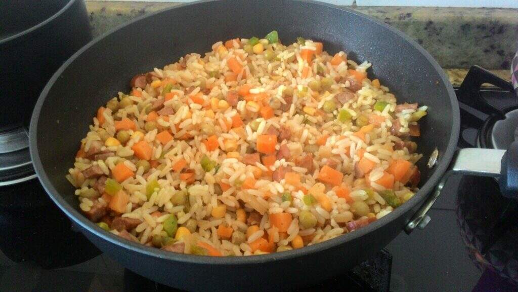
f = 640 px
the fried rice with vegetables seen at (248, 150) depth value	406 millimetres.
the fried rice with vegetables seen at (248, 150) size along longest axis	217 millimetres.
